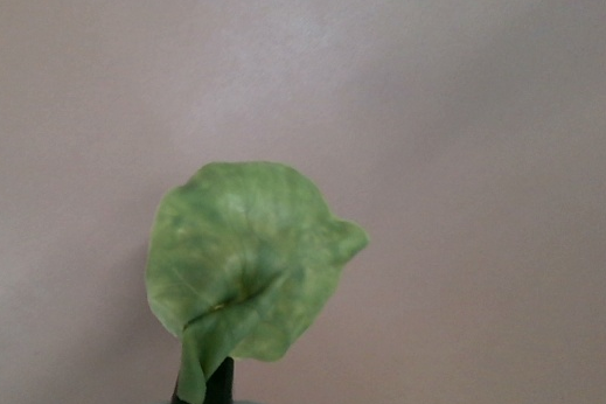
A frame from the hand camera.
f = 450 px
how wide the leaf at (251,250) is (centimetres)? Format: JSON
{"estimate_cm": 7.5}
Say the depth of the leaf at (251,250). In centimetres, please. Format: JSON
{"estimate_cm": 16.0}
